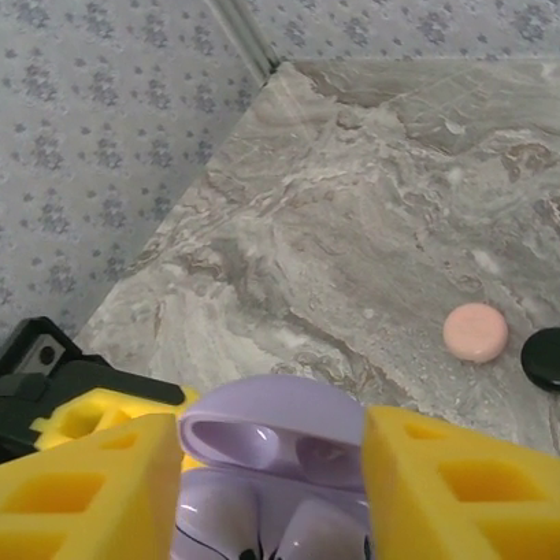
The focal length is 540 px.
### Sweeping a ruler's edge top-to-bottom across the picture, which object does it meet first, the case lid or the earbud @ <218, 515>?
the case lid

### Turn this picture through a half turn: is the pink disc @ <474, 330> then on the right or left of it?
left

### Suppose a cable pulls the earbud @ <218, 515> and the black disc @ <559, 360> toward the lens at the same speed. Does the earbud @ <218, 515> arrive first?
yes

### If the image were mistakenly rotated 180 degrees, which side of centre would the pink disc @ <474, 330> land on, right or left?
left

### Suppose someone rolled the black disc @ <559, 360> directly at the earbud @ <218, 515>. Would it head toward the left or right of the photo?
left

### If a depth cutoff kept only the closer of the case lid and the black disc @ <559, 360>, would the case lid be cut out?
no

